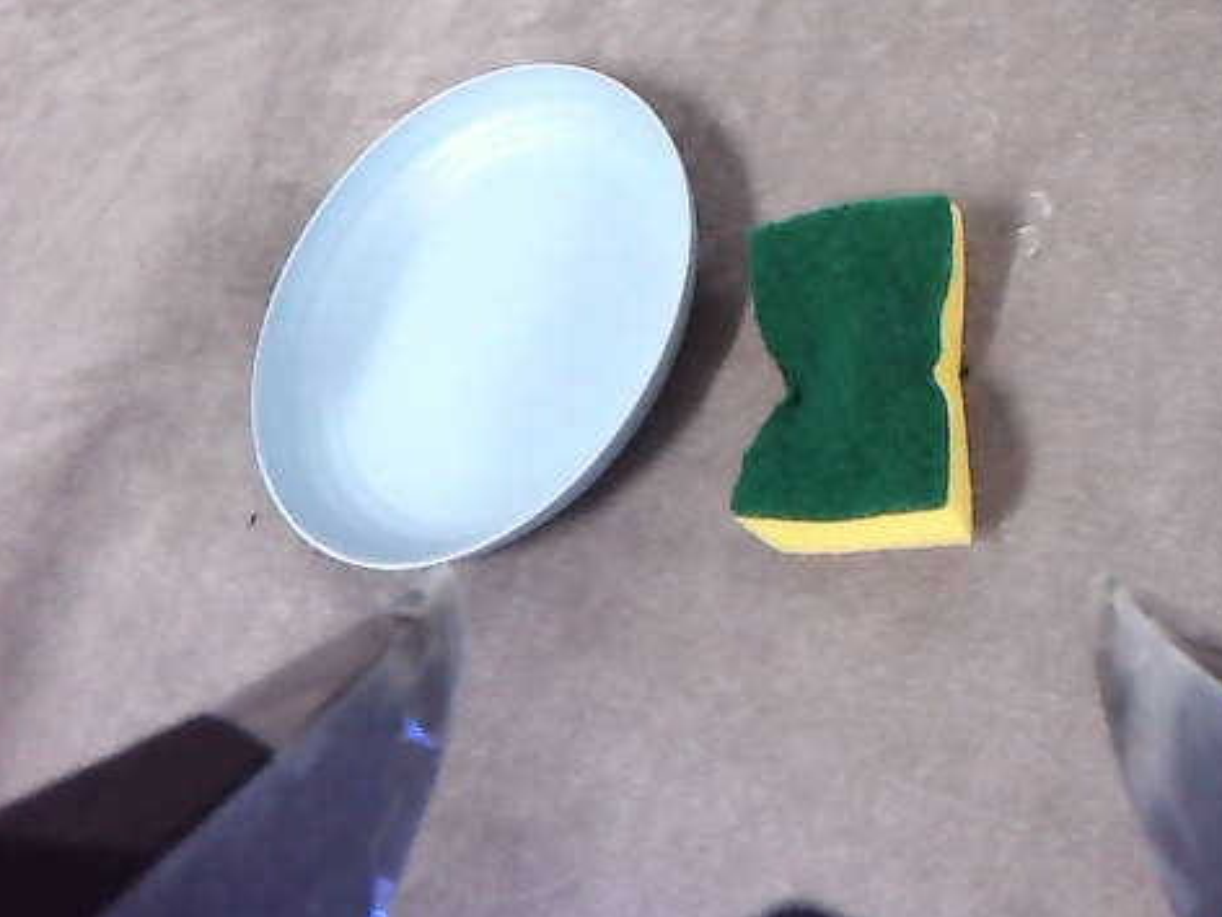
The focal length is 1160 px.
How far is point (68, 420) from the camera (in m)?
0.558
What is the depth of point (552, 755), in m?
0.374
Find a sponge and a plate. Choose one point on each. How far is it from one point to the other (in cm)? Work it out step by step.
Sponge: at (863, 374), depth ≈ 33.4 cm
Plate: at (472, 348), depth ≈ 44.7 cm
Gap across the image ≈ 14.2 cm
Depth gap = 44.7 - 33.4 = 11.3 cm
Total distance = sqrt(gap across the image^2 + depth gap^2) = sqrt(14.2^2 + 11.3^2) = 18.1 cm
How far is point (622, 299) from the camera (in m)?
0.418
